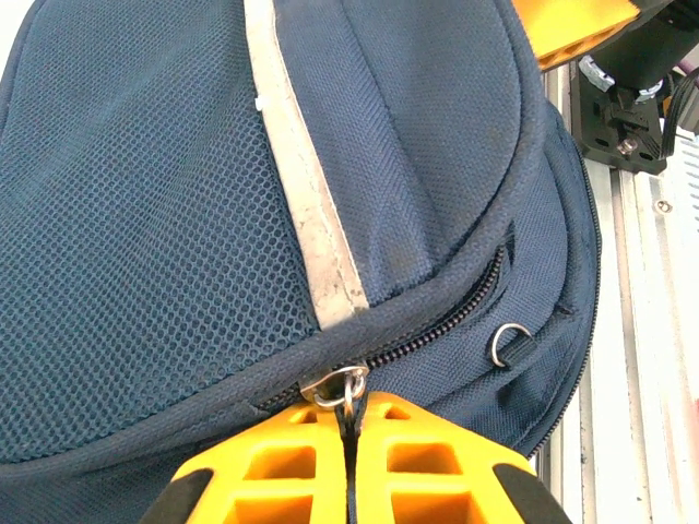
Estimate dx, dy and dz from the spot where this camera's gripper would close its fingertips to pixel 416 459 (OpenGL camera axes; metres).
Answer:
(0.010, 0.001, 0.020)

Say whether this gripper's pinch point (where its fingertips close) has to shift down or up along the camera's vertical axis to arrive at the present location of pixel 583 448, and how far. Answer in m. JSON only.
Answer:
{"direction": "down", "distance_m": 0.062}

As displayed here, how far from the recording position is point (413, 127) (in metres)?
0.097

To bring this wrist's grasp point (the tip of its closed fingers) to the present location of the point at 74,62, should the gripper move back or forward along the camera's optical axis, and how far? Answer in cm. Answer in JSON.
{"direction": "forward", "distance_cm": 3.7}

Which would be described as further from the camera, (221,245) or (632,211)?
(632,211)

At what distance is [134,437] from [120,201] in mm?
56

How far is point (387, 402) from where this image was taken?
84 millimetres

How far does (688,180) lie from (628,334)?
0.155 m

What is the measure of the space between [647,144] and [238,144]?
33.5 centimetres

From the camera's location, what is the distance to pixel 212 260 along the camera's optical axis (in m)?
0.091

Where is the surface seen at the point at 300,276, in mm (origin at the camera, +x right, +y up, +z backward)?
(-9, -3, -85)

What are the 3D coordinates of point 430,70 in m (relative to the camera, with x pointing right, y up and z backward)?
(0.020, 0.045, -0.101)

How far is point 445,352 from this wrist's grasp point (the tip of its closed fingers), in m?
0.027

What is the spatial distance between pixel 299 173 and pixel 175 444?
0.060m

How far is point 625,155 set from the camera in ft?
1.025

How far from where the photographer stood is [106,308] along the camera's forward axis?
95 millimetres

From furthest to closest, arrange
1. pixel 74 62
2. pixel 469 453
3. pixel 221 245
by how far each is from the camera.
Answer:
pixel 74 62 > pixel 221 245 > pixel 469 453

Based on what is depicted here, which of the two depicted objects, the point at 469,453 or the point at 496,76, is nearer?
the point at 469,453

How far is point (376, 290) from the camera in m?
0.081

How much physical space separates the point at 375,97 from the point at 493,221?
0.131ft

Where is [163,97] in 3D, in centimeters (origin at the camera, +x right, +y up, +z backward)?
(-4.8, 4.3, -11.2)

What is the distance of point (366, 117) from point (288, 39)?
0.029 m

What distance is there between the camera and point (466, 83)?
0.316ft

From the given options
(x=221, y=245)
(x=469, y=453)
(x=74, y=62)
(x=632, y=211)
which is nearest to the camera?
(x=469, y=453)

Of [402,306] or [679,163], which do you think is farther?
[679,163]

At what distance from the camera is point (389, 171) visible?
9.1 centimetres

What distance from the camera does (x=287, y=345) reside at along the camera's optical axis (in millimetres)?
81
